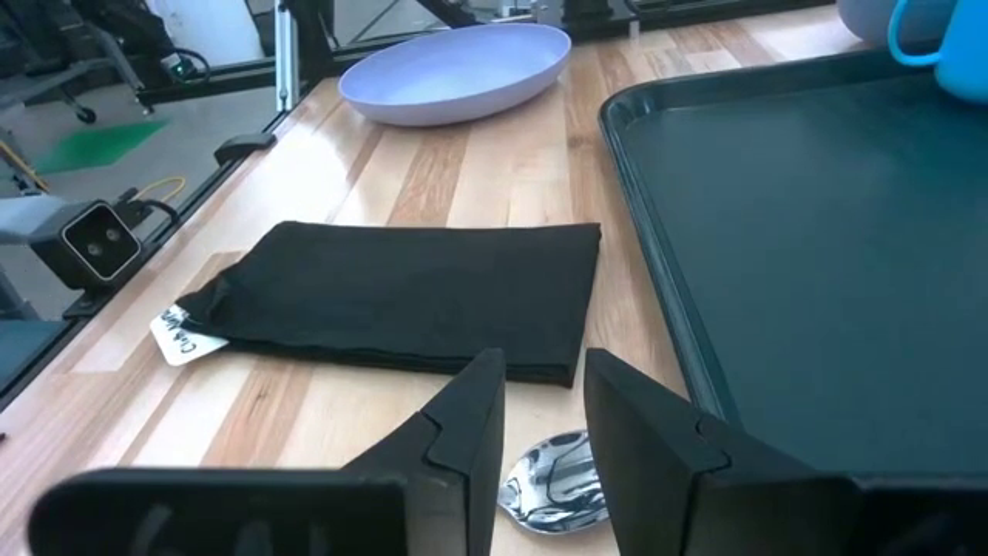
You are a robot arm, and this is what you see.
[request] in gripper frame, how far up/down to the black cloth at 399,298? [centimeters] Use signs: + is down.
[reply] 5.5
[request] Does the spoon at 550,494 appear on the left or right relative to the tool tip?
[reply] right
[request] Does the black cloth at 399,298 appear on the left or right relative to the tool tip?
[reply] left
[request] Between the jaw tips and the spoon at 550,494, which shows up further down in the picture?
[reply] the spoon at 550,494
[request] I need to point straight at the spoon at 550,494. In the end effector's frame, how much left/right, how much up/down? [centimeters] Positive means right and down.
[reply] [1.0, 8.7]
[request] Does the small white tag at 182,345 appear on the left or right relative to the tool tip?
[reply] left
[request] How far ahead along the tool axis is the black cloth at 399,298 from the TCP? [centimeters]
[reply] 16.9
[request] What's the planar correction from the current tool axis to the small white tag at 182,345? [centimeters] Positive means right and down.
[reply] [-18.4, 7.5]
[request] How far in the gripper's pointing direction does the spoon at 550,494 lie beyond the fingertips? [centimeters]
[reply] 5.3
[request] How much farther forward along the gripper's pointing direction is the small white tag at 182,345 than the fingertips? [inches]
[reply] 5.9
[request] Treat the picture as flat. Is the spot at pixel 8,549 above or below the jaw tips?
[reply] below
